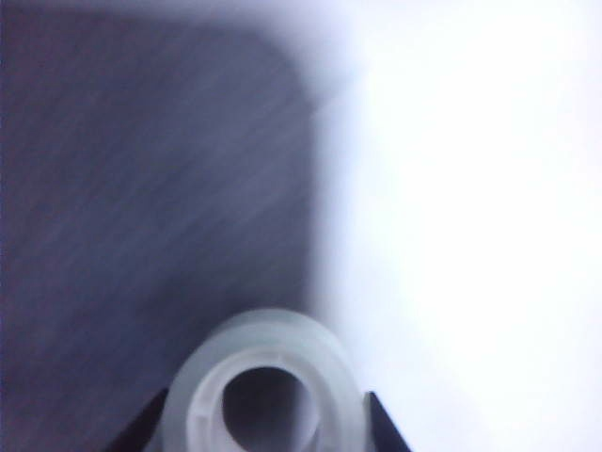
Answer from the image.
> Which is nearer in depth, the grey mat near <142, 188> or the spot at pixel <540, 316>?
the grey mat near <142, 188>
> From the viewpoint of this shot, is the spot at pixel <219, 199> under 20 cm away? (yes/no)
yes
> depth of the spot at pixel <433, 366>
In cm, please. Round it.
15 cm
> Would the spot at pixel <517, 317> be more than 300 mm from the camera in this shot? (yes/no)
no
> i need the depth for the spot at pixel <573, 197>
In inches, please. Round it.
6 in
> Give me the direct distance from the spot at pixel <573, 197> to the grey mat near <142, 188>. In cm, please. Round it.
15 cm
